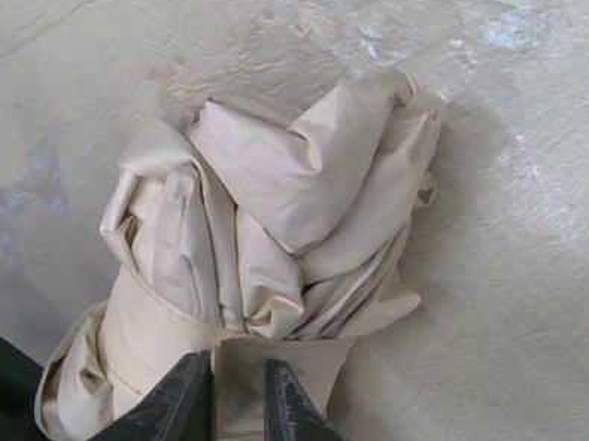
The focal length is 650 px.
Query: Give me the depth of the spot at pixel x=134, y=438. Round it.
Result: Depth: 9 cm.
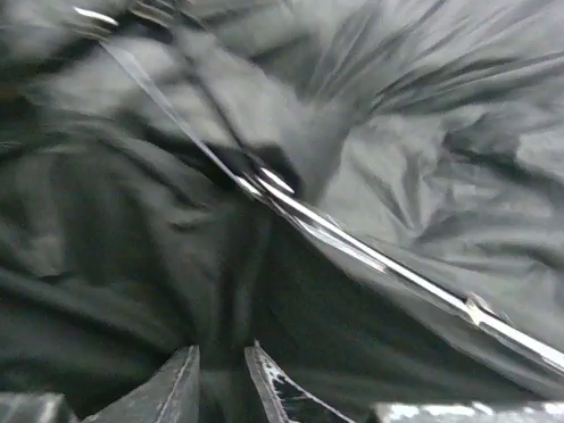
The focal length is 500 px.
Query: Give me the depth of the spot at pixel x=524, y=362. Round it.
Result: Depth: 14 cm.
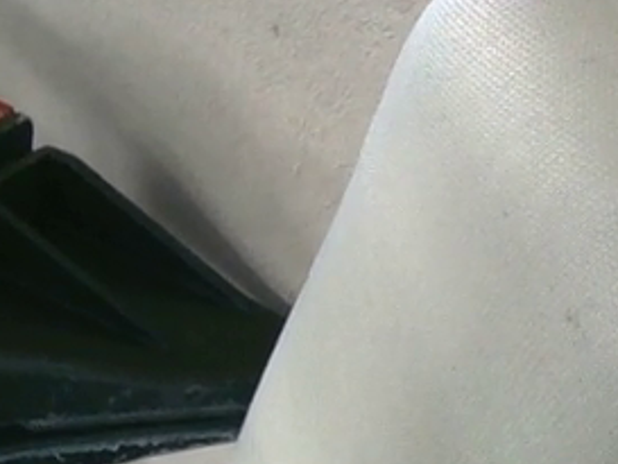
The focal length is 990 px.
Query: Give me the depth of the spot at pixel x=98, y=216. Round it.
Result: Depth: 23 cm.
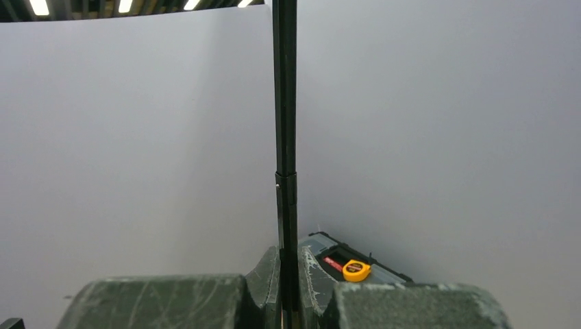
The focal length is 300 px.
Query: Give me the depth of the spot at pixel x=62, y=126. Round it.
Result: Depth: 64 cm.
